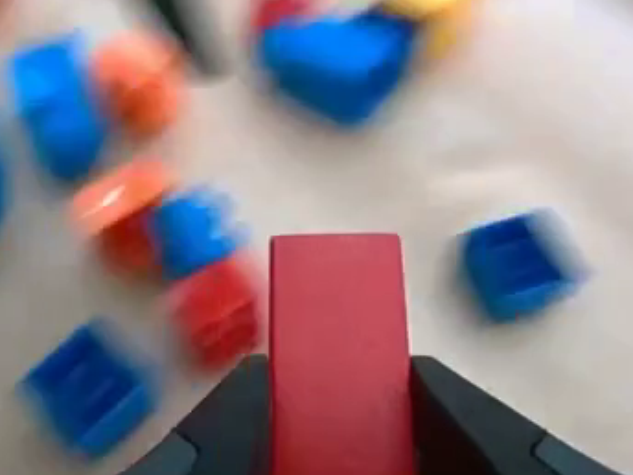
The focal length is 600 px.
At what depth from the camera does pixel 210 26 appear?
33.1 cm

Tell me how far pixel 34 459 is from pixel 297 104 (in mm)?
191

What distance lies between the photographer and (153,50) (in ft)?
1.040

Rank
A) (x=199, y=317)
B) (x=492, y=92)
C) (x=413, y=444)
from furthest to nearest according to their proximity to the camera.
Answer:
(x=492, y=92) → (x=199, y=317) → (x=413, y=444)

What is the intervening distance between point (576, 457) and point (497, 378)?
6.20 inches

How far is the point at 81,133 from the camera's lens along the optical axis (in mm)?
249

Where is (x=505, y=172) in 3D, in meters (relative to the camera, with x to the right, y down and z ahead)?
(0.085, -0.029, 0.279)

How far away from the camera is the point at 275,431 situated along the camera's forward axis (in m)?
0.092

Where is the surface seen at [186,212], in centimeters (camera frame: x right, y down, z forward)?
(-4.8, -0.9, 21.7)

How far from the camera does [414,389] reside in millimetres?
93

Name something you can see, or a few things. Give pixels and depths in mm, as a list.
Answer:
- long red bar (335, 383): 97 mm

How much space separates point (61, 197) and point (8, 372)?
8.3 cm

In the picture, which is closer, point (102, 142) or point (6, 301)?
point (6, 301)

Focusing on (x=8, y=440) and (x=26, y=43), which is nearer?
(x=8, y=440)

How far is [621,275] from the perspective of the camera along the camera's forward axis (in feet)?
0.817

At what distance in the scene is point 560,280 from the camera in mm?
220

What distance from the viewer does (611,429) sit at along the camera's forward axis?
21.0 centimetres

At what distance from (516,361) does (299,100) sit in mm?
153
